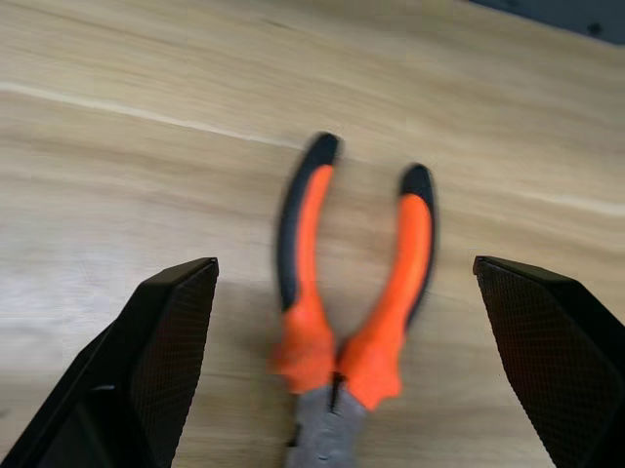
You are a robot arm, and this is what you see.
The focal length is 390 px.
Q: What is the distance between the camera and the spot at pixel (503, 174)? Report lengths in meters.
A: roughly 0.199 m
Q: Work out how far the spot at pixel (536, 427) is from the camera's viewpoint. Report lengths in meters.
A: roughly 0.077 m
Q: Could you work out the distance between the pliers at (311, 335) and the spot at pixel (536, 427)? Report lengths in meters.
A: roughly 0.072 m
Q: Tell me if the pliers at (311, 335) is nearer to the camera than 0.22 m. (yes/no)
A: yes
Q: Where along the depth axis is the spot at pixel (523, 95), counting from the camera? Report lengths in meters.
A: roughly 0.221 m
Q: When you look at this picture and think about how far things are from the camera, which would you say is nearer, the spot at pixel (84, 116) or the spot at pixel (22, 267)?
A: the spot at pixel (22, 267)
